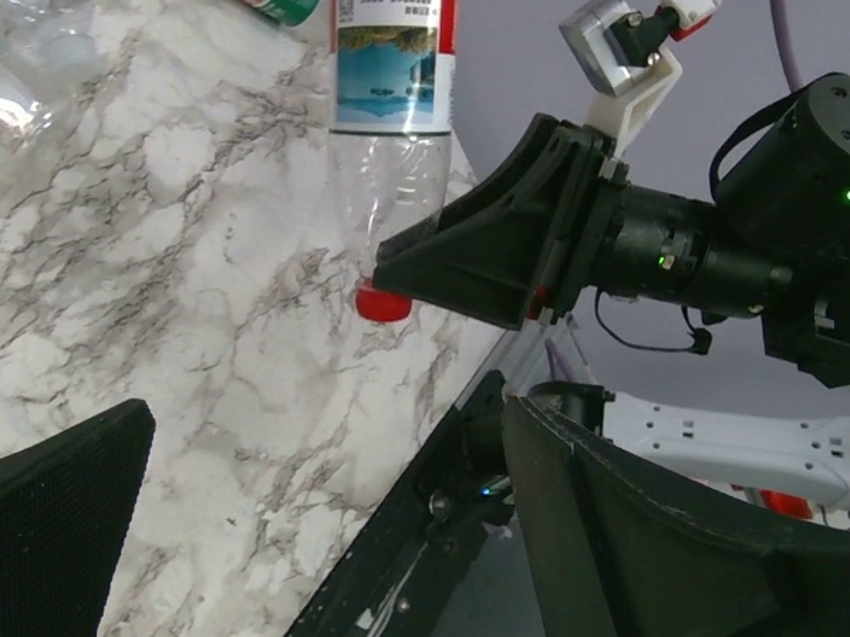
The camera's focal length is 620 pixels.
fingertip advance needed to reach the small green light at (849, 195) = 0.12 m
the small green light at (849, 195) horizontal side vs hand = right
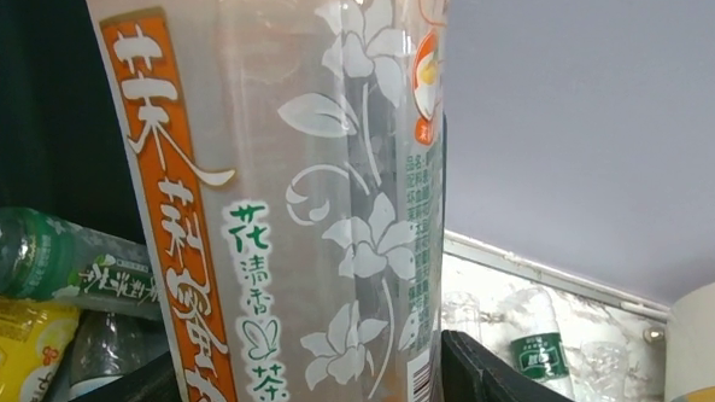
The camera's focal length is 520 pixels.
fingertip advance needed to reach the green-labelled bottle at (53, 263) = 0.15 m
the green-labelled bottle at (53, 263) horizontal side vs hand = left
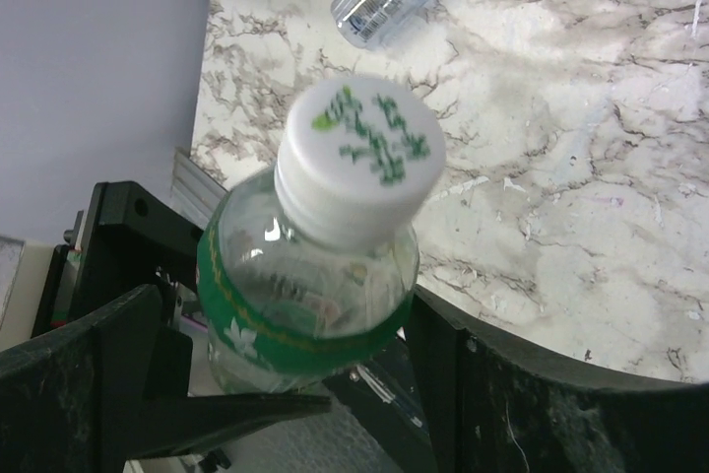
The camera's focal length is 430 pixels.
the white cap at (364, 158) horizontal side vs hand = right
